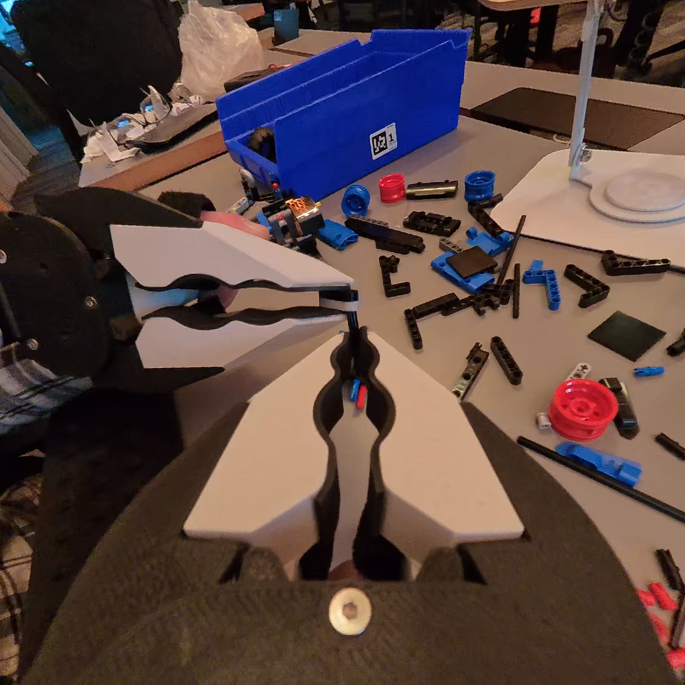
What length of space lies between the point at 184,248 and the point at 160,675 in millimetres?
141

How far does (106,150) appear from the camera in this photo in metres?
0.710

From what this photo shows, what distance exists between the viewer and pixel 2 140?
4.192m

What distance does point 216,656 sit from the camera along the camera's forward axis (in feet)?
0.140

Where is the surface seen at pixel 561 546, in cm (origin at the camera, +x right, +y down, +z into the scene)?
(3.9, 3.6, 5.8)

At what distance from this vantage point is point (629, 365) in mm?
217

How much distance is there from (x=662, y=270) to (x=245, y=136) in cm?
55.1

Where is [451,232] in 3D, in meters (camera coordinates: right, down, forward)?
(0.110, -0.106, 0.355)

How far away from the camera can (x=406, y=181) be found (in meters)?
0.458

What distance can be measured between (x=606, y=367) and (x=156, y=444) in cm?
30.7

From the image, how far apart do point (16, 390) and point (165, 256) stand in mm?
182

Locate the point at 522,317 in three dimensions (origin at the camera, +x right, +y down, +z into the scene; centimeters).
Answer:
(13.8, -1.7, 26.5)

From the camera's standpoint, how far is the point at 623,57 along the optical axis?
1582 millimetres

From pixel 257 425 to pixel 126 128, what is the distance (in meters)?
0.905

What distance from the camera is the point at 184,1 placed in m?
5.210

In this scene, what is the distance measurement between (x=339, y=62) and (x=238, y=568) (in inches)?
27.79

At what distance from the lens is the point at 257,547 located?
60 millimetres

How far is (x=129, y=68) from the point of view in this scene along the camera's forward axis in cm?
94.6
